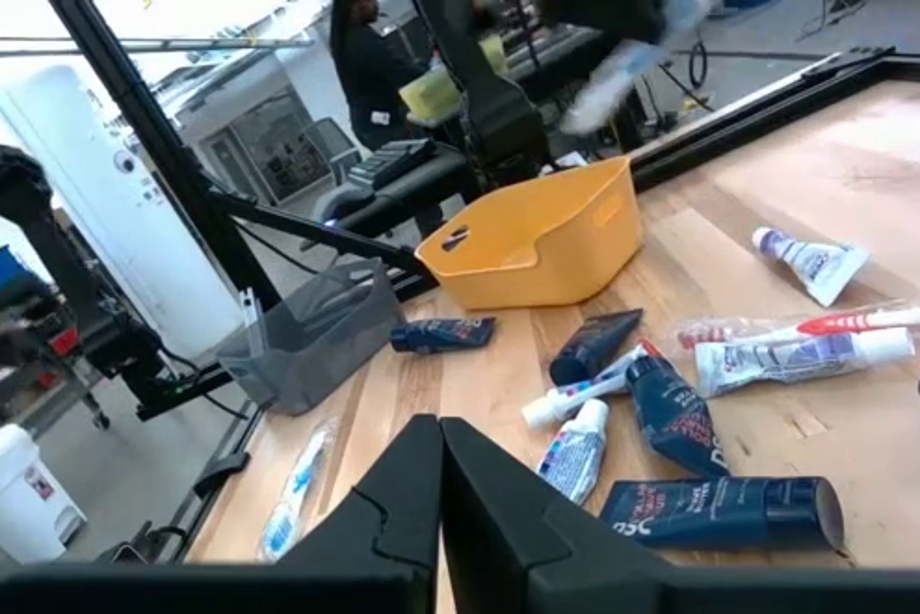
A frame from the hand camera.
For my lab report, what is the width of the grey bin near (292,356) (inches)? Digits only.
7.9
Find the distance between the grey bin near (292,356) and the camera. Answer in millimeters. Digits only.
629
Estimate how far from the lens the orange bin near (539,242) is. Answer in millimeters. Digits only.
497
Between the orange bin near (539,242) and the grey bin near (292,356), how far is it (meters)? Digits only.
0.277
